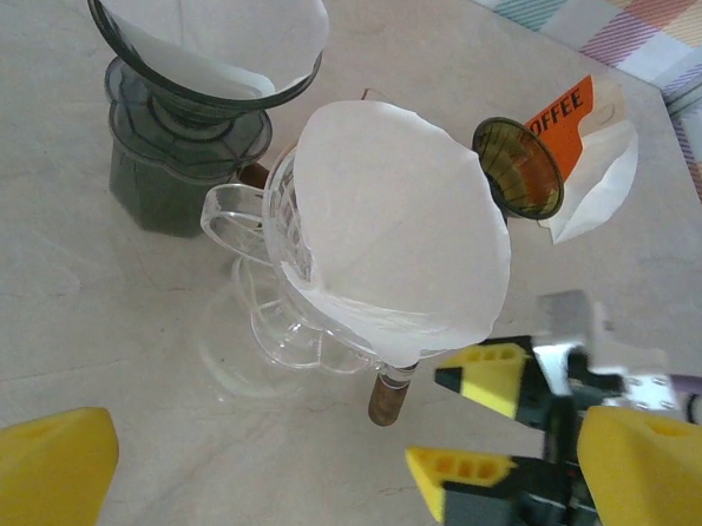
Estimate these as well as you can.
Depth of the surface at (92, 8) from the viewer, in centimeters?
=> 18.1 centimeters
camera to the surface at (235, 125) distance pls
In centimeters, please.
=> 27.6 centimeters
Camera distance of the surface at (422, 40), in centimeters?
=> 56.2 centimeters
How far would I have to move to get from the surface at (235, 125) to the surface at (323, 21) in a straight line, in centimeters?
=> 8.5 centimeters
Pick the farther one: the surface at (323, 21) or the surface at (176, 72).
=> The surface at (323, 21)
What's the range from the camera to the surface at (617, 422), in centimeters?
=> 8.2 centimeters
